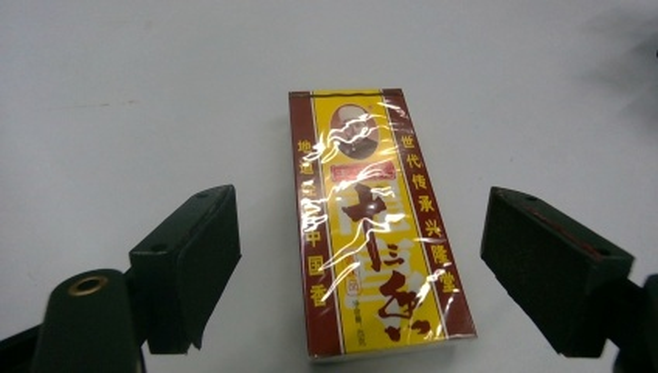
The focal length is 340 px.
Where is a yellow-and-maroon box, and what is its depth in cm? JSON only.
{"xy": [385, 299], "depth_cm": 11.9}
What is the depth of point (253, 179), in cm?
16.8
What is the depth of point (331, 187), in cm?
14.0
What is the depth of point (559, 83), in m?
0.221
